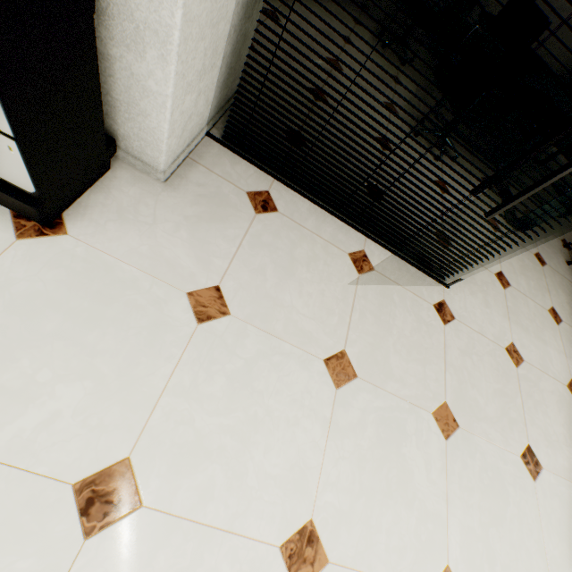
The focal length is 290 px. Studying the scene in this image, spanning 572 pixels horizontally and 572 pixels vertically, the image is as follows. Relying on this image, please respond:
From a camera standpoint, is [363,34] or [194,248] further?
[363,34]

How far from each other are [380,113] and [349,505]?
6.01 ft

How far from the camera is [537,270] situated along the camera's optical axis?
10.1 feet

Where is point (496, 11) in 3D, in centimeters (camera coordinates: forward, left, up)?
(493, -363, 474)

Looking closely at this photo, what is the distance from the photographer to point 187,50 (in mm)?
1037

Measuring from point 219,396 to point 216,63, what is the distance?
153 centimetres

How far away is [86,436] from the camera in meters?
0.96

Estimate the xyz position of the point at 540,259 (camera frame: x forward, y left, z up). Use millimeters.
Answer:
(3217, -2860, 297)

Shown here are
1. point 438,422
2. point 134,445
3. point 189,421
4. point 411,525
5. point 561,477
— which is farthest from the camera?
point 561,477

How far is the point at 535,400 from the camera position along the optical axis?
2.12m

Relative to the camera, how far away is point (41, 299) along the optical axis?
3.46 feet

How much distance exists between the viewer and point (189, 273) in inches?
53.1

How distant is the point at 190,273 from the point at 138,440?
0.69 meters

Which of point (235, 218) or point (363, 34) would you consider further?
point (363, 34)

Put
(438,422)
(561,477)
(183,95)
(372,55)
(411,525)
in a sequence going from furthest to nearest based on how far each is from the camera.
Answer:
(372,55) → (561,477) → (438,422) → (411,525) → (183,95)

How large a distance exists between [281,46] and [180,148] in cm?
192

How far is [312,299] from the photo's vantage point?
1598mm

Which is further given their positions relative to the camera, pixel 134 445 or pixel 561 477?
pixel 561 477

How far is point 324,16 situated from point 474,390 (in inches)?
165

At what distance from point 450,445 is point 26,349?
80.2 inches

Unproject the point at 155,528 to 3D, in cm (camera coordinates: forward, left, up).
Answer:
(94, 43, -80)

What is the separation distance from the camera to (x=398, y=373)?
1652mm

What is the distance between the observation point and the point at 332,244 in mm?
1852
